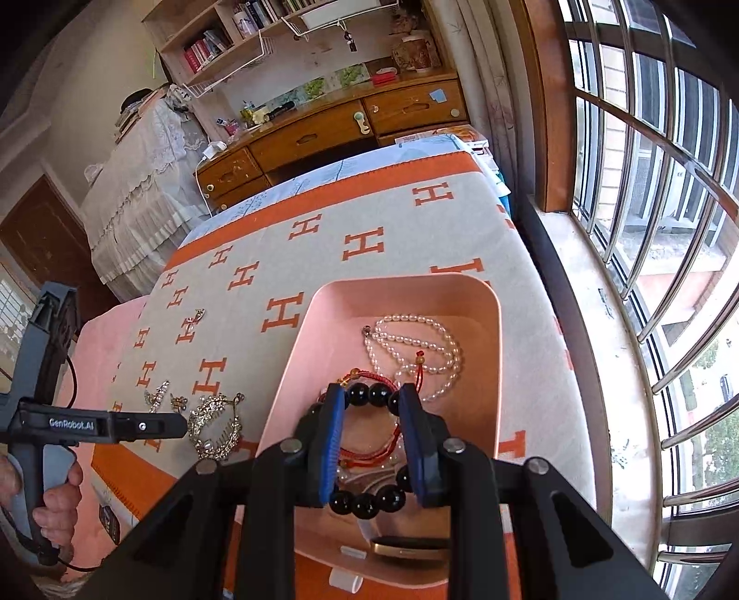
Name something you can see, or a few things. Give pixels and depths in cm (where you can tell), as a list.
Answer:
- pearl necklace [416, 341]
- red cord bracelet [370, 455]
- black bead bracelet [370, 501]
- pink tray [296, 351]: 18.0 cm

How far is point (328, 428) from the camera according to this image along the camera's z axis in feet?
0.287

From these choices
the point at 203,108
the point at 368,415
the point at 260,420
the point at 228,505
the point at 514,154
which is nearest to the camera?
the point at 228,505

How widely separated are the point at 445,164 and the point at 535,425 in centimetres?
35.1

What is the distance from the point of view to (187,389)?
10.42 inches

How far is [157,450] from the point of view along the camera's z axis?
22.8cm

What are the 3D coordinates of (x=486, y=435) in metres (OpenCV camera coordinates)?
(0.066, 0.068, 0.143)

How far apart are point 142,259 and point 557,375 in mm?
1927

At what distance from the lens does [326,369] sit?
8.15 inches

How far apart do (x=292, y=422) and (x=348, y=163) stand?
46.5 cm

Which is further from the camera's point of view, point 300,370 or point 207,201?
point 207,201

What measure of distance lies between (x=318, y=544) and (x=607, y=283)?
2.495 feet

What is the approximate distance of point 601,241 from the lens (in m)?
0.551

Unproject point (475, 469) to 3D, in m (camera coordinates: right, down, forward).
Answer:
(0.029, 0.041, 0.065)

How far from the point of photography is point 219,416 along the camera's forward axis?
0.747 feet

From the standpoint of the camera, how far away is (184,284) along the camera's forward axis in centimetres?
42.4

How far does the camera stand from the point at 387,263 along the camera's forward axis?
26.7 cm

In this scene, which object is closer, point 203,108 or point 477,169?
point 477,169
